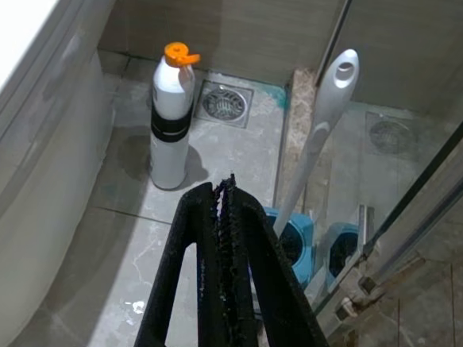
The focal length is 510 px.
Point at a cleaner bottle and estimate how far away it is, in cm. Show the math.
Position in the image: (173, 75)
Opposite edges: (152, 113), (191, 118)
Span in the image = √((191 - 152)² + (118 - 113)²) = 39 px
Actual span ≈ 5.5 cm
Distance = focal length · actual span / span in the image = 510 · 5.5 / 39 = 71.9 cm
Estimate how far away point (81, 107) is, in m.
0.723
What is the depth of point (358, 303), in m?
0.465
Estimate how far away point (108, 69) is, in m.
0.966
